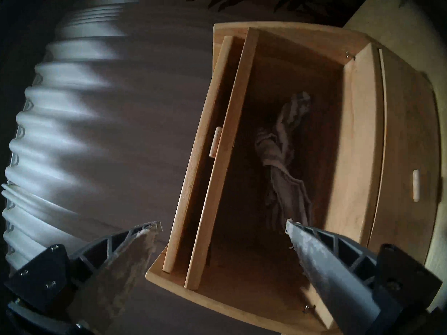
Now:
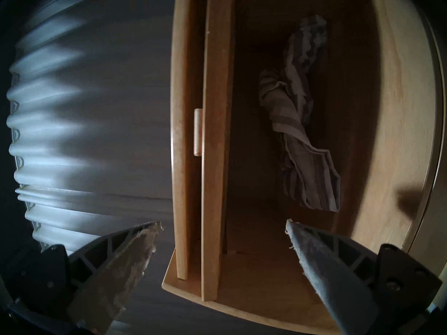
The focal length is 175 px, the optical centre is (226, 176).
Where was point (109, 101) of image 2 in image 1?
[120, 133]
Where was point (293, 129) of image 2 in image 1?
[278, 163]
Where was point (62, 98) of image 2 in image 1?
[78, 117]
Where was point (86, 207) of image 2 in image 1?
[62, 224]
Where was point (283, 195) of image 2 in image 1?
[265, 233]
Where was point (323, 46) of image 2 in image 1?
[306, 115]
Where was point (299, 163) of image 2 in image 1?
[280, 192]
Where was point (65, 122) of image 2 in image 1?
[73, 138]
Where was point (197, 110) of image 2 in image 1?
[217, 128]
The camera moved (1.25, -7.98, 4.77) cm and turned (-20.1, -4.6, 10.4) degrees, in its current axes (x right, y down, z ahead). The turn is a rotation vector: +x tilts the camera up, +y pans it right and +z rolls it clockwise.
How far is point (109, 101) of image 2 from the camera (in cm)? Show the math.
In image 1: (120, 133)
Lens distortion: too large to triangulate
Depth by eye ~ 92.0 cm
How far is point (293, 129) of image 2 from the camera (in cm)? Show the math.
In image 1: (278, 163)
Lens distortion: small
With the camera's turn undone = (278, 163) rotated by (20.1, 4.6, -10.4) degrees = (291, 83)
Disparity in y = 83 - 129 = -46 px
Pixels from centre = 83 - 176 = -93 px
Depth = (focal length * move down - pixels from centre * move ahead) / disparity = (175 * (-7.98) - (-93) * 4.77) / (-46) = (-1396.5 - (-443.61)) / (-46) = -952.89 / (-46) = 20.7 cm
